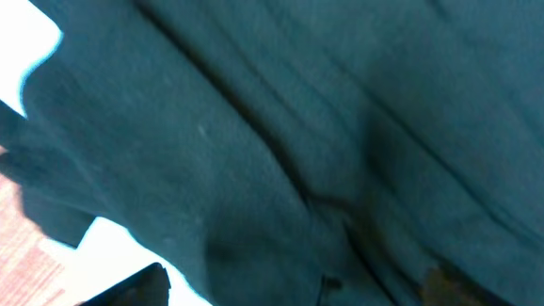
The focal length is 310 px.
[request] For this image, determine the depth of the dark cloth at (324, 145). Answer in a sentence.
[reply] From the lens, the dark cloth at (324, 145) is about 14.0 cm away.
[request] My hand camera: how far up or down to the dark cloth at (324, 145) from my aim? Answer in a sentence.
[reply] Relative to where the jaws point in the wrist view, the dark cloth at (324, 145) is 2.3 cm up.
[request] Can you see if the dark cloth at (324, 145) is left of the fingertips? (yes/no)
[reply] No
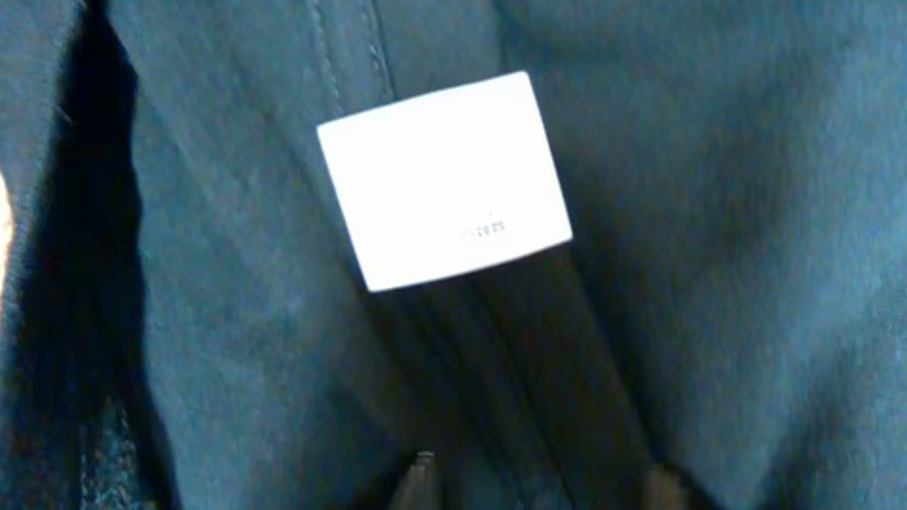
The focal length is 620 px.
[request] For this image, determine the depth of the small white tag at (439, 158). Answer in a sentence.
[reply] From the lens, the small white tag at (439, 158) is about 9.7 cm away.
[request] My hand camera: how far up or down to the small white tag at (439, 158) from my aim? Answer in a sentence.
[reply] Relative to where the jaws point in the wrist view, the small white tag at (439, 158) is 4.5 cm up.
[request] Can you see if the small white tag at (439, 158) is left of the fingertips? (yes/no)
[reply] Yes
